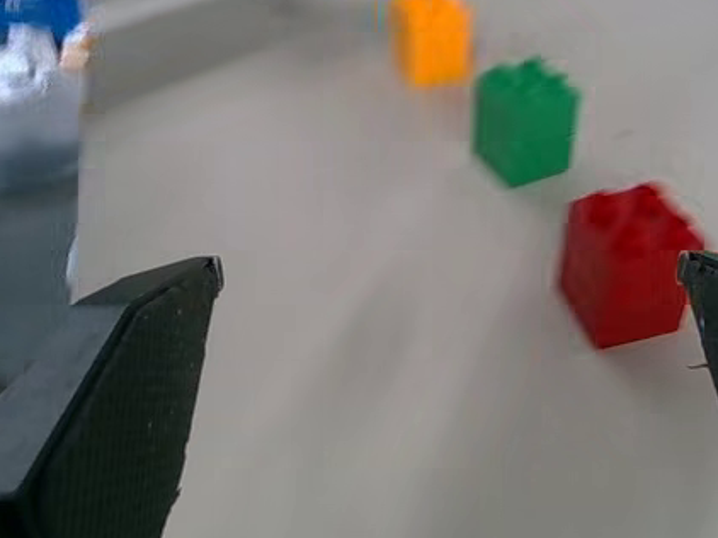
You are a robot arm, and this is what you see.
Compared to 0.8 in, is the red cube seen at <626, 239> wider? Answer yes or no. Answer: yes
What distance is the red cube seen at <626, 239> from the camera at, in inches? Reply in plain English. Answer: Along the camera's viewing axis, the red cube seen at <626, 239> is 7.7 in out.
